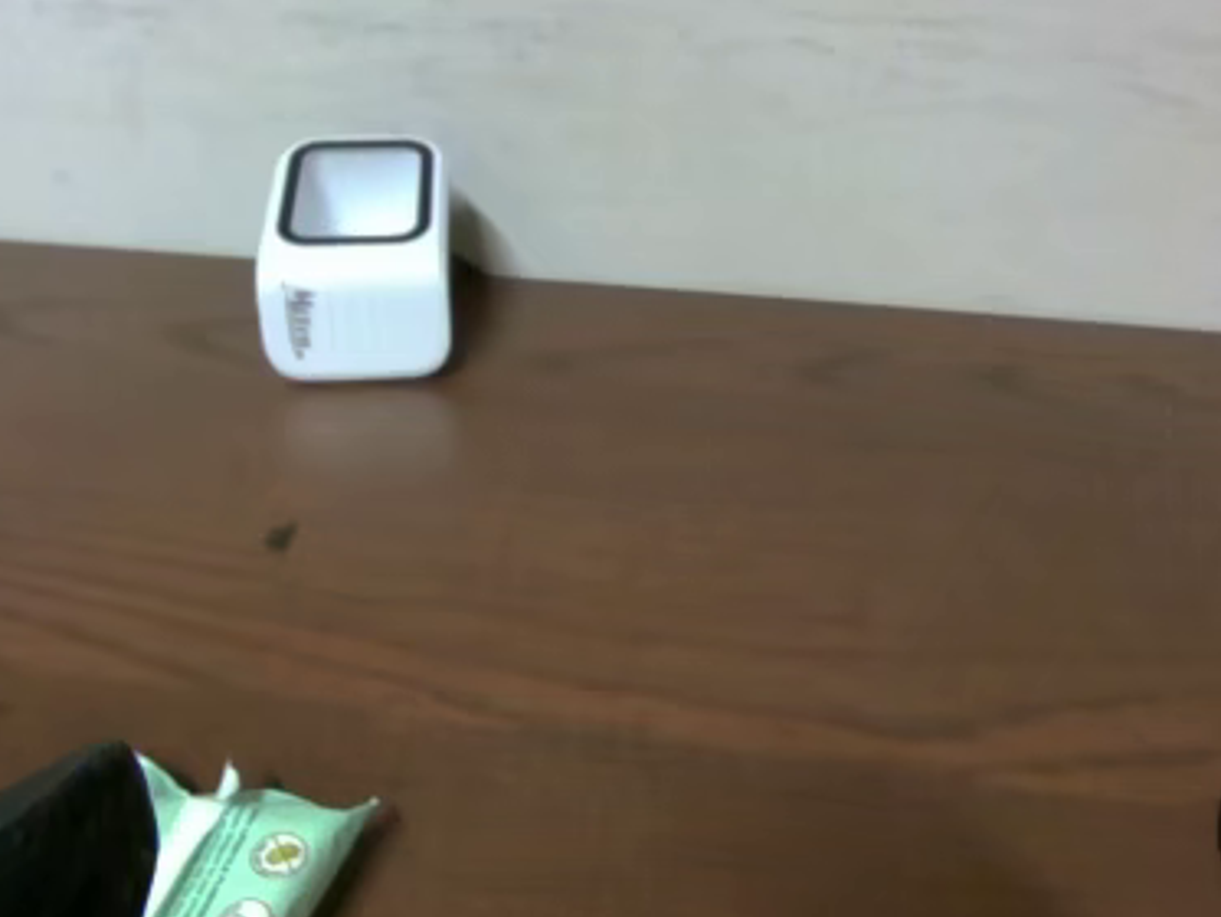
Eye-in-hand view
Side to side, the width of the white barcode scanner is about 0.087 metres.
